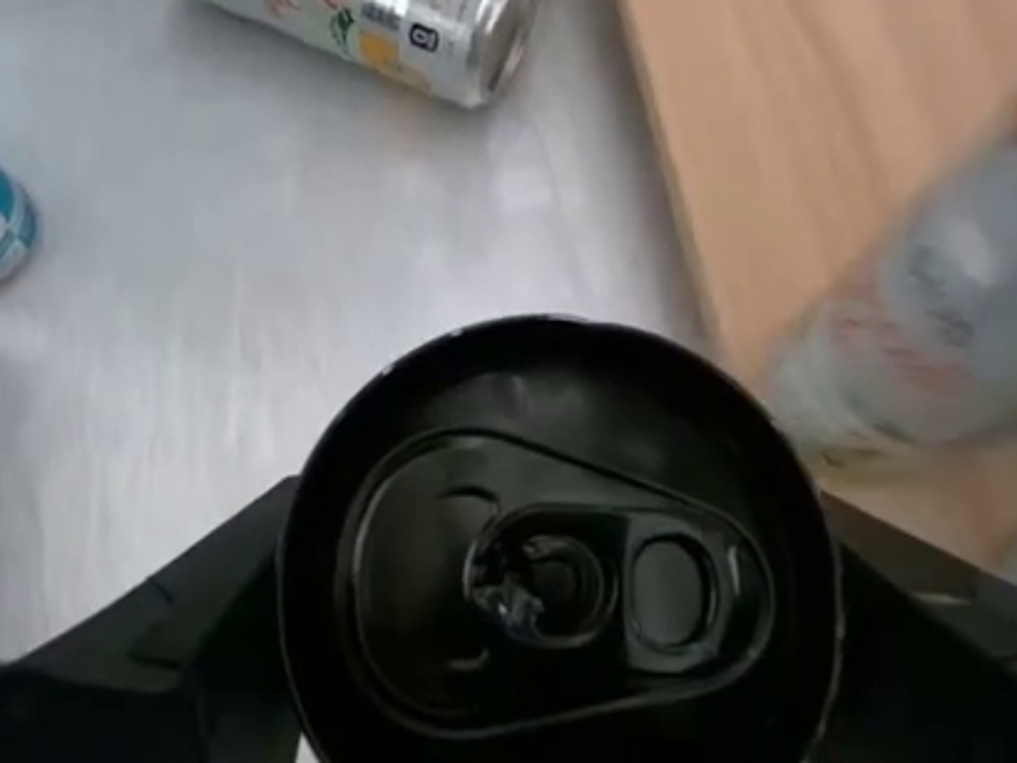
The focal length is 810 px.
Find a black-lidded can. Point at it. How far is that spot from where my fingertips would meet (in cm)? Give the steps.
Where the fingertips would meet: at (536, 525), depth ≈ 10.9 cm
Black-lidded can: at (565, 625), depth ≈ 7.7 cm
Ahead = object depth − fingertip depth = 7.7 − 10.9 = -3.2 cm
Right of the fingertips ≈ 0.0 cm
Down from the fingertips ≈ 0.4 cm
Total distance = √(ahead² + right² + down²) = √((-3.2)² + 0.0² + 0.4²) = 3.2 cm
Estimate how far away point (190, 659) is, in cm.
6.2
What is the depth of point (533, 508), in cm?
8.0
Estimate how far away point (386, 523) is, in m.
0.081
